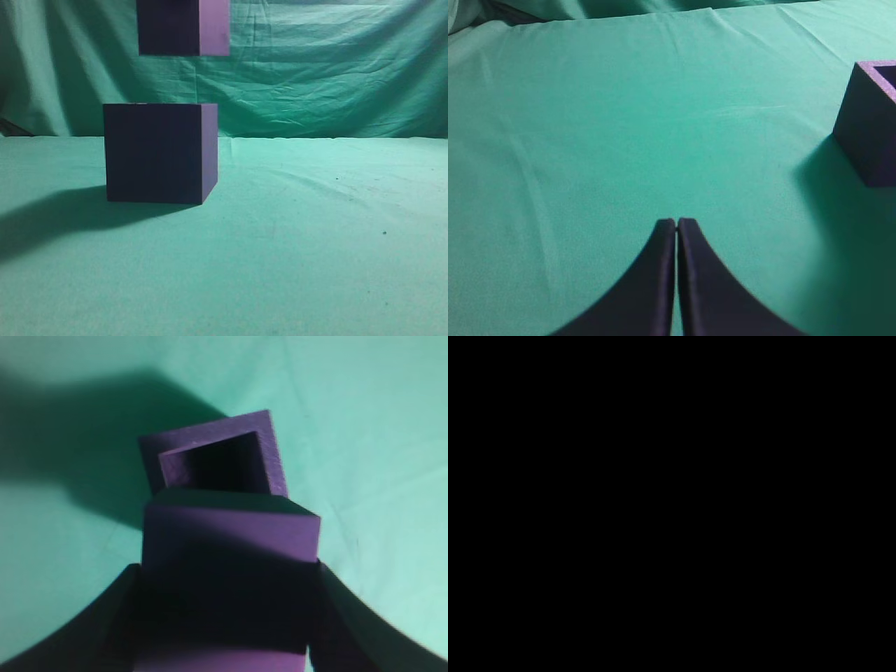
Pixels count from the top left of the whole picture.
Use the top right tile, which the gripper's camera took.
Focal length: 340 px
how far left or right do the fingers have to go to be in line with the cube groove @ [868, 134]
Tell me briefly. Looks like 159 millimeters to the right.
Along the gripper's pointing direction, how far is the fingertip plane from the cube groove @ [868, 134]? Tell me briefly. Something like 176 millimeters.
